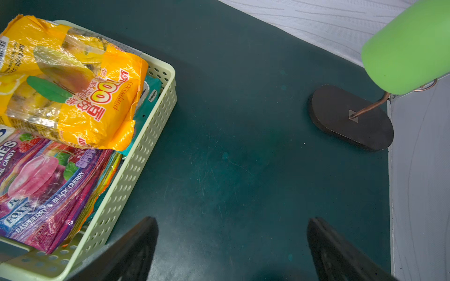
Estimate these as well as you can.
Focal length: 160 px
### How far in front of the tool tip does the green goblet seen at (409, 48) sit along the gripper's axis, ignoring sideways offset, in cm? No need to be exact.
14

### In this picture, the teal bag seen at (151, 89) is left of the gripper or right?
left

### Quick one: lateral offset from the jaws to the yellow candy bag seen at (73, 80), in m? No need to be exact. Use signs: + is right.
-0.21

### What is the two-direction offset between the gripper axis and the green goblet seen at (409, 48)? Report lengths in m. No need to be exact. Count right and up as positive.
0.20, 0.09

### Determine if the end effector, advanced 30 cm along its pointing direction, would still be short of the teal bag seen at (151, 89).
nope

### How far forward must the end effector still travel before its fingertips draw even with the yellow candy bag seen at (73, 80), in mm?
151

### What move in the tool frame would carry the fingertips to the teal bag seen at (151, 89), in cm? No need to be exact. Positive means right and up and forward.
-14, 3, 23

